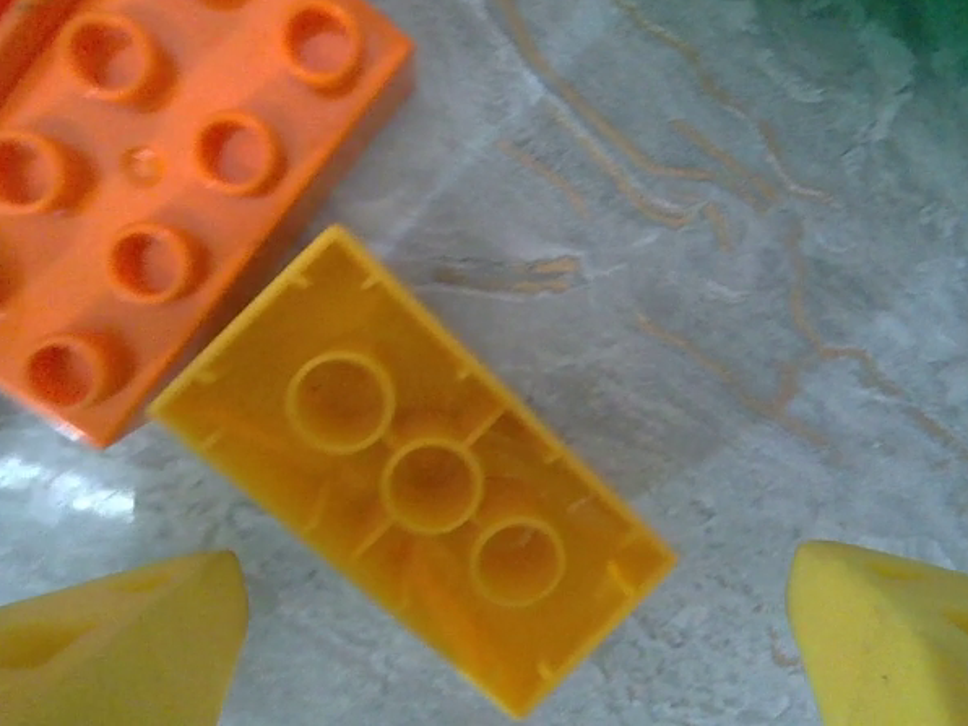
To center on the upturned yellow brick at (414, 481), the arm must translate left.
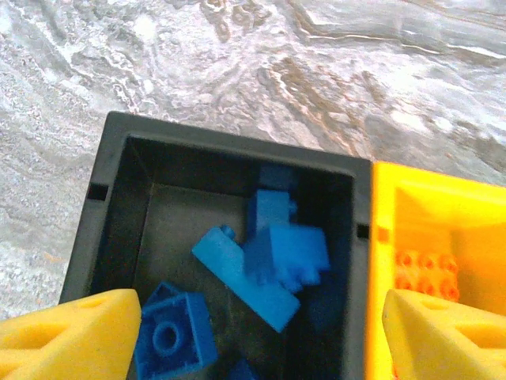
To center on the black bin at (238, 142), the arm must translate left.
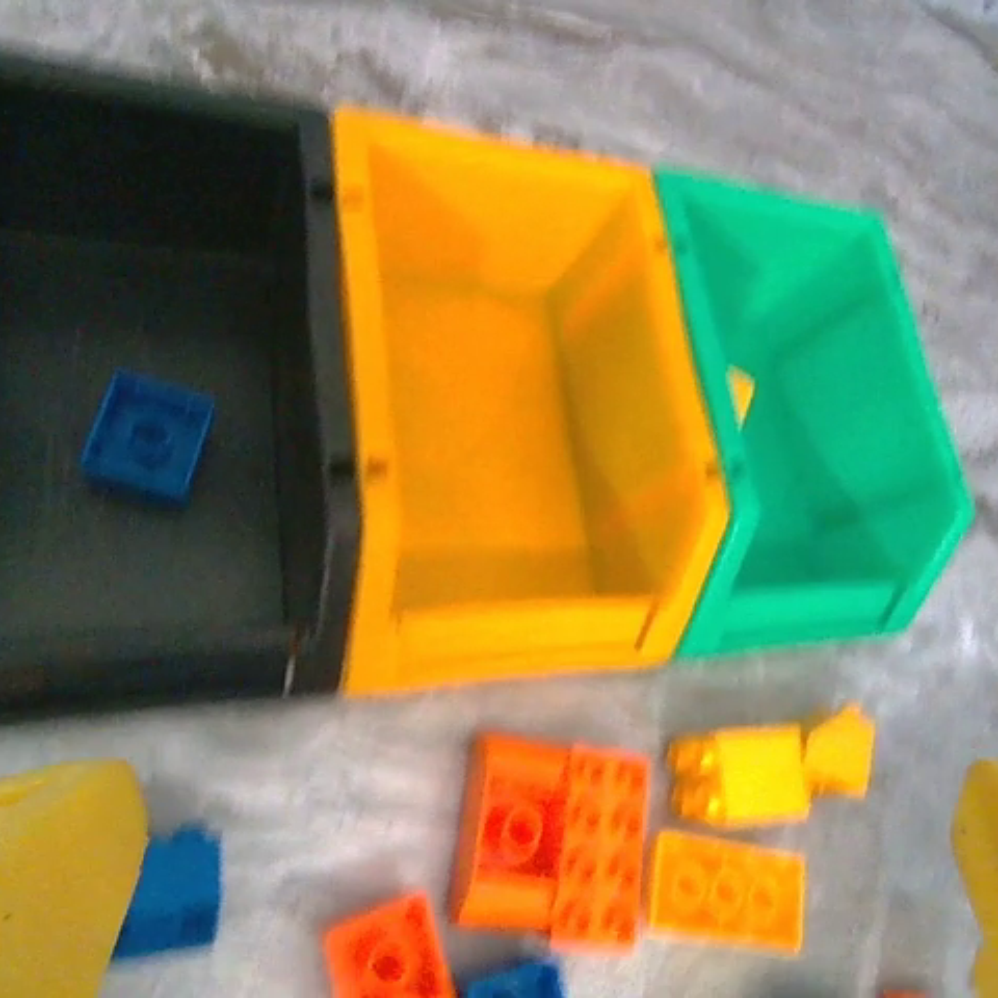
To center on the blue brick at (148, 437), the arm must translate left.
